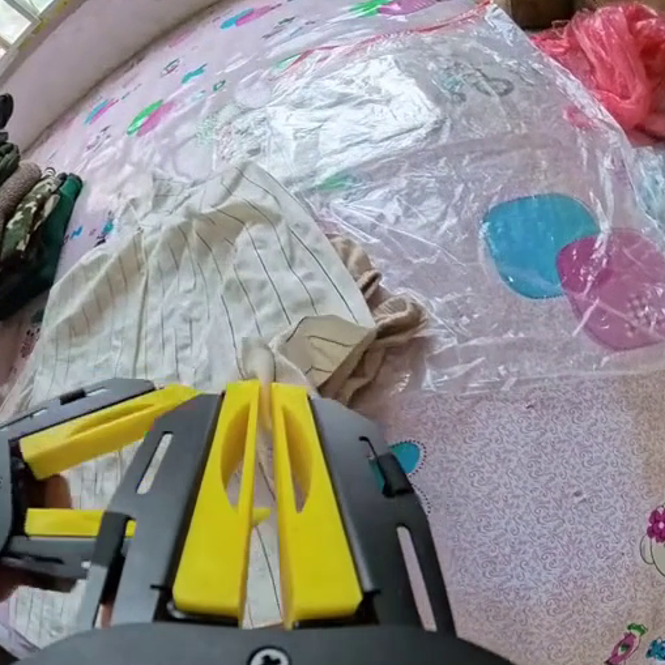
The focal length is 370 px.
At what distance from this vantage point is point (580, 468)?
286 millimetres

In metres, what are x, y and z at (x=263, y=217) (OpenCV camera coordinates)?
(-0.089, -0.156, 0.479)

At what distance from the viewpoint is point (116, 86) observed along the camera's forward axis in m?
1.304

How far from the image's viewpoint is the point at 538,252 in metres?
0.386

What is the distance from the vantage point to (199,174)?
66.2 centimetres

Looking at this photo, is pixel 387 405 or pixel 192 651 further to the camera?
pixel 387 405

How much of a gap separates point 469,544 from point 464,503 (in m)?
0.037

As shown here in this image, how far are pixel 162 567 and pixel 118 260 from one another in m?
0.644

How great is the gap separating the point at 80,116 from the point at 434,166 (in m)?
1.809

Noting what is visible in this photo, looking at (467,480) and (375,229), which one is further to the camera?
(375,229)

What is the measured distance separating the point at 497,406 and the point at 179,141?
0.841m

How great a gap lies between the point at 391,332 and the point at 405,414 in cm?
8.3

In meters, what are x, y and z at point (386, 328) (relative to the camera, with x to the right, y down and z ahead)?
(0.054, -0.004, 0.374)

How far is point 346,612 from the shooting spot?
5.4cm

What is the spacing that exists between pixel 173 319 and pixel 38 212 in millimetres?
549

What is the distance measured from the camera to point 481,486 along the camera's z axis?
307 mm

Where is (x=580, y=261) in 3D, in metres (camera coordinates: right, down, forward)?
(0.279, -0.084, 0.366)

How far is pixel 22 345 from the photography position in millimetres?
685

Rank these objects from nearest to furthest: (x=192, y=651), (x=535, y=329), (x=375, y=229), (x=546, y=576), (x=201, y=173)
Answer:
(x=192, y=651), (x=546, y=576), (x=535, y=329), (x=375, y=229), (x=201, y=173)

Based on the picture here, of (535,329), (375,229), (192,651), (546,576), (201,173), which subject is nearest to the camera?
(192,651)

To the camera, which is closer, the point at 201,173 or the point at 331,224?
the point at 331,224

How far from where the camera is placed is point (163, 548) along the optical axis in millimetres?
56

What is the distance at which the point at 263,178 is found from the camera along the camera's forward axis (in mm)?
512
